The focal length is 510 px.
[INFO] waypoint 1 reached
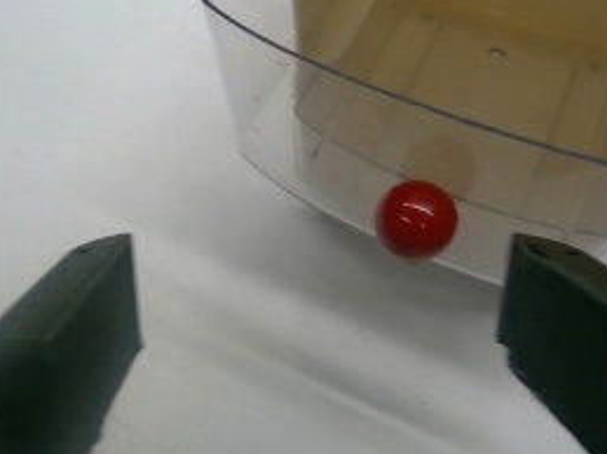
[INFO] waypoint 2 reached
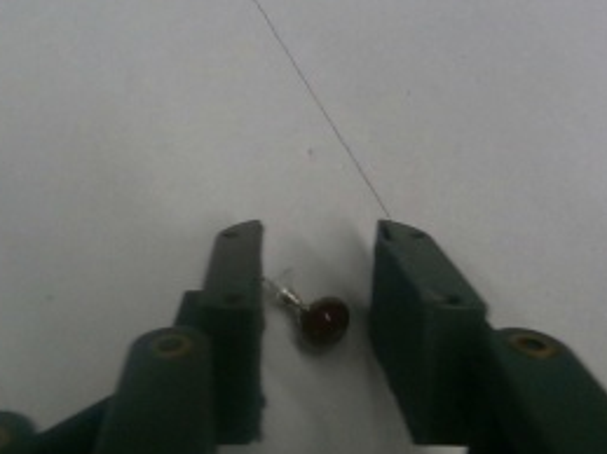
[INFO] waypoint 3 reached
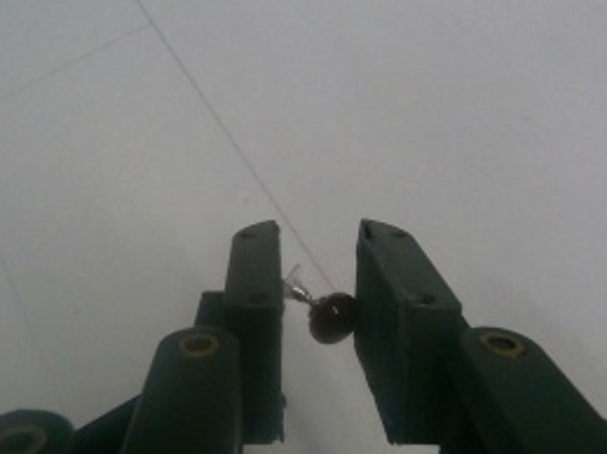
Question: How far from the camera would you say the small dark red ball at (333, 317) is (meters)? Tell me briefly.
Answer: Looks like 0.094 metres.

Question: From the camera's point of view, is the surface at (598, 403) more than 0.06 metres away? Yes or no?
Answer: yes

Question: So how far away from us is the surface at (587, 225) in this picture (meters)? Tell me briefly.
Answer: 0.173 metres, roughly.

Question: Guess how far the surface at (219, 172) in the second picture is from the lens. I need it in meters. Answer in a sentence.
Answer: That's 0.119 metres.

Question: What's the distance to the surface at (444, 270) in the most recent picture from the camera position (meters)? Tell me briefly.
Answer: Roughly 0.168 metres from the viewpoint.

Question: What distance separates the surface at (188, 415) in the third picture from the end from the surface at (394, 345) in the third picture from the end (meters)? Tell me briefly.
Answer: Estimated: 0.099 metres.

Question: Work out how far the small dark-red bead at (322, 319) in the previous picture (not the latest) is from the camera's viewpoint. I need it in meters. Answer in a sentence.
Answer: It's roughly 0.103 metres from the lens.

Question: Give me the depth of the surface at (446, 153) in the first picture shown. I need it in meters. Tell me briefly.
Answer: Roughly 0.164 metres from the viewpoint.

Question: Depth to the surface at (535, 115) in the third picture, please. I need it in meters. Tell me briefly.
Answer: Around 0.190 metres.

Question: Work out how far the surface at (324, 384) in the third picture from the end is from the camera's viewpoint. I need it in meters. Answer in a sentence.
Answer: It's 0.229 metres away.

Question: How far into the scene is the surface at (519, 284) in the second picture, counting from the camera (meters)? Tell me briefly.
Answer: Roughly 0.114 metres from the viewpoint.

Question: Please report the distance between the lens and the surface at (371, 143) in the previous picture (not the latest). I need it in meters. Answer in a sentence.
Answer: It's about 0.123 metres away.

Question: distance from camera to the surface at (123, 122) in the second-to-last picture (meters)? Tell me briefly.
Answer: Maybe 0.122 metres.

